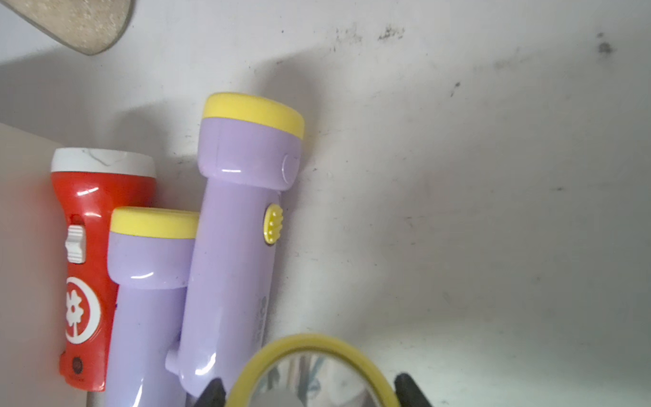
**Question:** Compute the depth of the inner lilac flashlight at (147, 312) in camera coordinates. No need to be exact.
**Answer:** approximately 14 cm

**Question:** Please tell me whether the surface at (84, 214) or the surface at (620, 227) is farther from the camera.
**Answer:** the surface at (84, 214)

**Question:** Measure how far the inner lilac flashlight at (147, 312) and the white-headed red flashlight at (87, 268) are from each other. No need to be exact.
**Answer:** approximately 4 cm

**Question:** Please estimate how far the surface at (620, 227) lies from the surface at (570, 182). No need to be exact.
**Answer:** approximately 2 cm

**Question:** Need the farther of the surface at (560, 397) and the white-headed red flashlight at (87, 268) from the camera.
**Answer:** the white-headed red flashlight at (87, 268)

